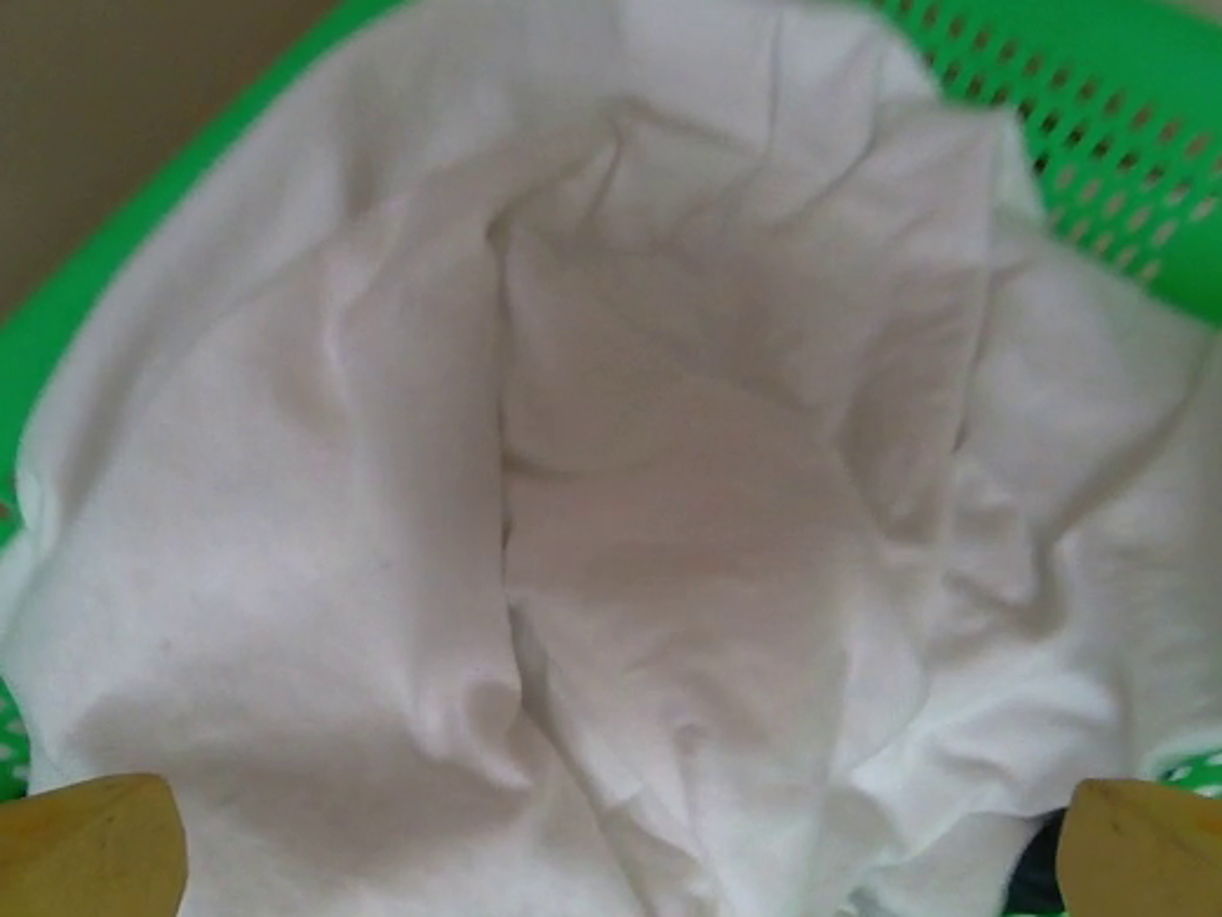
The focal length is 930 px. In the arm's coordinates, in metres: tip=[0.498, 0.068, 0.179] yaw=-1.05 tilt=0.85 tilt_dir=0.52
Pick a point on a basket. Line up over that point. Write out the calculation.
Basket: at (1199, 161)
Where the gripper would land: (615, 842)
Error right in the image ≈ 0.141 m
Error up in the image ≈ 0.153 m
Image right, in the arm's axes = (cos(yaw), sin(yaw)) = (cos(-1.05), sin(-1.05)) = (0.498, -0.867)
Image up, in the arm's axes = (-sin(yaw), cos(yaw)) = (0.867, 0.498)
Move = error right × image right + error up × image up = 0.141 × (0.498, -0.867) + 0.153 × (0.867, 0.498) = (0.203, -0.046) m
Target = tip + move = (0.498, 0.068) + (0.203, -0.046) = (0.701, 0.022) m
Distance to move = √(0.203² + (-0.046)²) = 0.208 m
Lined up to begin with (within 0.02 m)? 0.208 ≥ 0.02, so no
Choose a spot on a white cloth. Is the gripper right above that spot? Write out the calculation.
White cloth: at (614, 516)
Where the gripper would land: (615, 842)
Error right in the image ≈ 0.000 m
Error up in the image ≈ 0.064 m
Image right, in the arm's axes = (cos(yaw), sin(yaw)) = (cos(-1.05), sin(-1.05)) = (0.498, -0.867)
Image up, in the arm's axes = (-sin(yaw), cos(yaw)) = (0.867, 0.498)
Move = error right × image right + error up × image up = 0.000 × (0.498, -0.867) + 0.064 × (0.867, 0.498) = (0.055, 0.032) m
Target = tip + move = (0.498, 0.068) + (0.055, 0.032) = (0.553, 0.100) m
Distance to move = √(0.055² + 0.032²) = 0.064 m
Lined up (within 0.02 m)? 0.064 ≥ 0.02, so no
